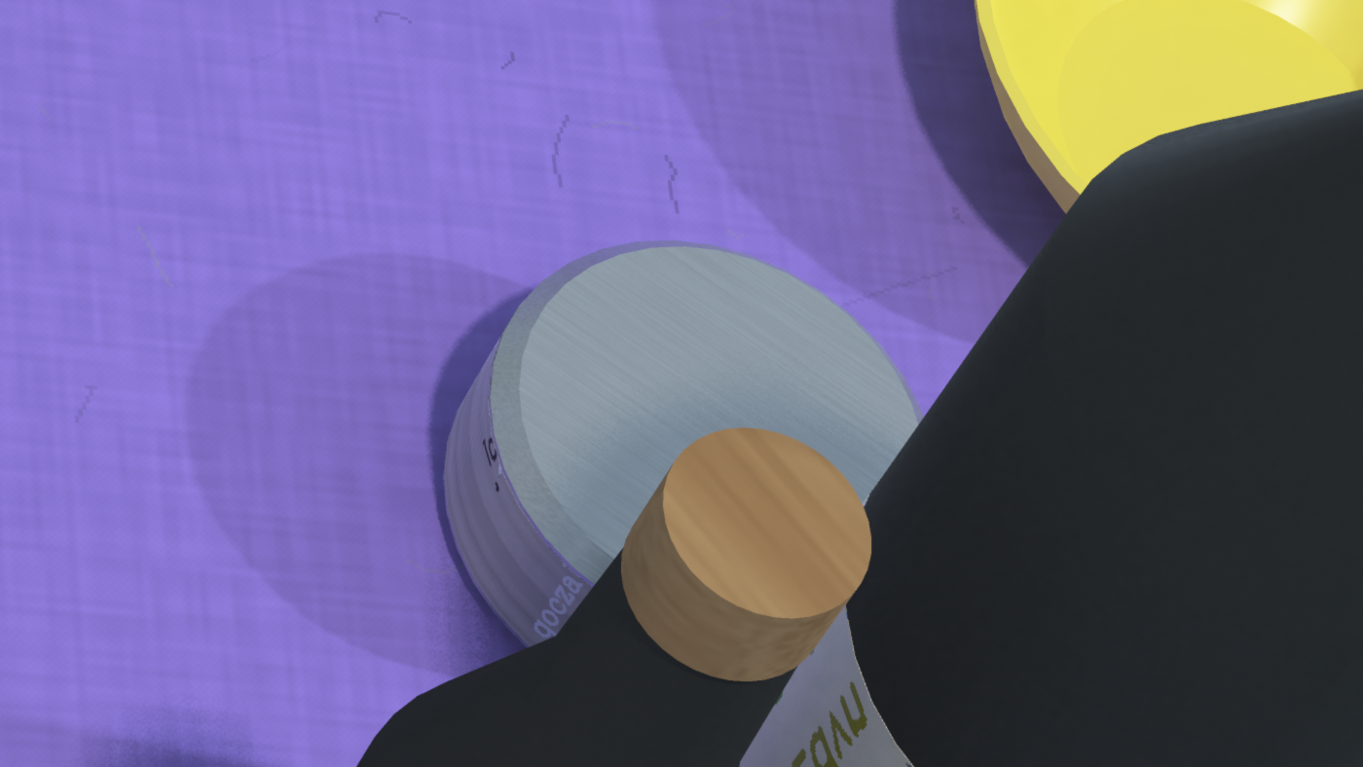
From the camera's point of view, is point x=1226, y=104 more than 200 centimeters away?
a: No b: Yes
a
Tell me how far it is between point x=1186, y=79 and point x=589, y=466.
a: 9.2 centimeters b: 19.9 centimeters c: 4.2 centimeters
b
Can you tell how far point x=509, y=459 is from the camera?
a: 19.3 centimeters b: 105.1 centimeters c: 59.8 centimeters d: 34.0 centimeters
b
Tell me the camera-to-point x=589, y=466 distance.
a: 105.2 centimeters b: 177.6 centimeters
a
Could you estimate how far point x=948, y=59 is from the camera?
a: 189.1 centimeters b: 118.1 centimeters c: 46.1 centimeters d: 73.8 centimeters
b
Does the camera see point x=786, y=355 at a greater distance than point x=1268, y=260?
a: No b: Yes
b
